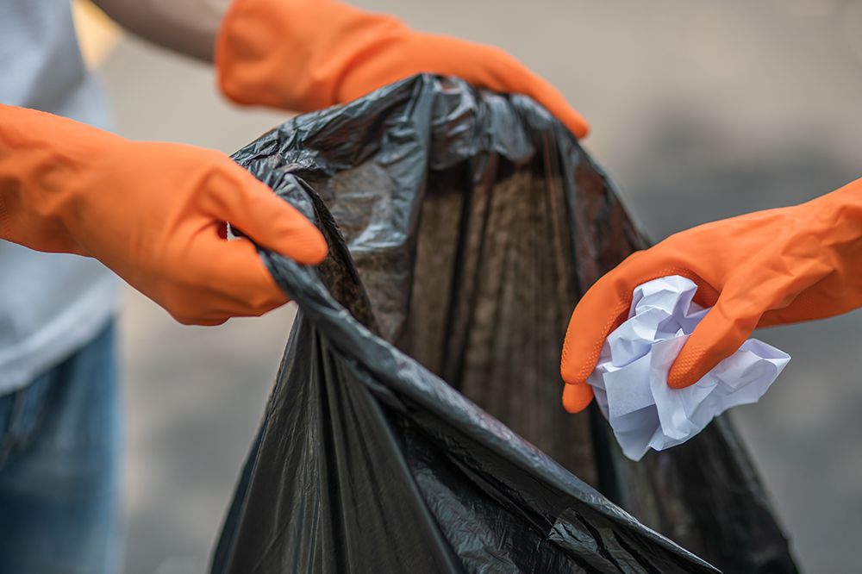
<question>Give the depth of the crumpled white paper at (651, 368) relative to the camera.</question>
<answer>38.2 centimetres</answer>
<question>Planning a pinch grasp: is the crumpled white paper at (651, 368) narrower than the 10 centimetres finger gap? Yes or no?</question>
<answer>yes</answer>
